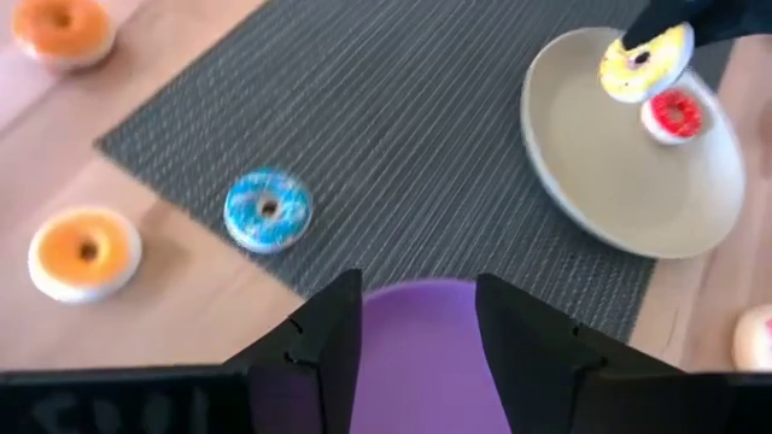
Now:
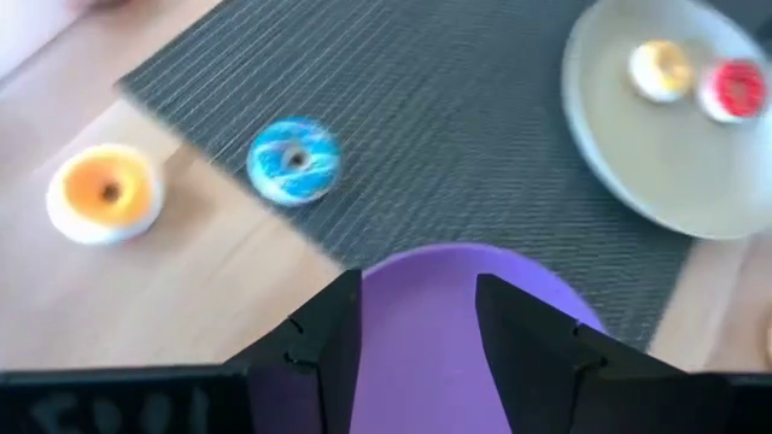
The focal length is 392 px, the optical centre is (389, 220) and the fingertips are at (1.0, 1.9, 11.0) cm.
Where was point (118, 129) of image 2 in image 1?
[96, 187]
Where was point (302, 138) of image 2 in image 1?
[274, 186]
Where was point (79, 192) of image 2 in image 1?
[57, 254]
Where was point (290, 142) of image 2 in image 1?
[262, 191]
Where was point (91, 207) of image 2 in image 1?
[70, 267]
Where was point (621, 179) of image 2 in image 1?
[579, 205]
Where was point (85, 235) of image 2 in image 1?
[66, 293]
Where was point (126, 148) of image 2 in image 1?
[102, 208]
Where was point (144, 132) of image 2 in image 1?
[121, 188]
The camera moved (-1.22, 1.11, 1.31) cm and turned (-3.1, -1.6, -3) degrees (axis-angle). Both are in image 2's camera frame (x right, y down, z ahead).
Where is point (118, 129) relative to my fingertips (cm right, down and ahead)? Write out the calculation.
Match in image 1: (96, 187)
Lens distortion: small
Corrected for the turn = (96, 187) rotated by (3.1, 1.6, 3) degrees = (113, 152)
Parallax in y = 152 − 129 = 23 px
Pixels from centre = 152 − 220 = -68 px
Depth = (focal length × move down − pixels from centre × move ahead) / parallax = (392 × 1.11 − (-68) × 1.31) / 23 = (435.12 − (-89.08)) / 23 = 524.2 / 23 = 22.8 cm
Right of the camera ≈ -15.9 cm
Down from the camera ≈ -5.4 cm
Offset = (right, down, depth) − fingertips = (-15.9, -5.4, 22.8) − (1.0, 1.9, 11.0) = (-16.9, -7.3, 11.8) cm
Is that point where the fingertips would close? no
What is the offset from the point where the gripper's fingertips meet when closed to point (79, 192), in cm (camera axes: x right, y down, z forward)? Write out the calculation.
Match in image 1: (57, 254)
Lens distortion: small
Corrected for the turn = (57, 254) rotated by (3.1, 1.6, 3) degrees = (75, 216)
Parallax in y = 216 − 192 = 24 px
Pixels from centre = 216 − 220 = -4 px
Depth = (focal length × move down − pixels from centre × move ahead) / parallax = (392 × 1.11 − (-4) × 1.31) / 24 = (435.12 − (-5.24)) / 24 = 440.36 / 24 = 18.3 cm
Right of the camera ≈ -14.7 cm
Down from the camera ≈ -1.4 cm
Offset = (right, down, depth) − fingertips = (-14.7, -1.4, 18.3) − (1.0, 1.9, 11.0) = (-15.7, -3.3, 7.3) cm
Is that point where the fingertips would close? no
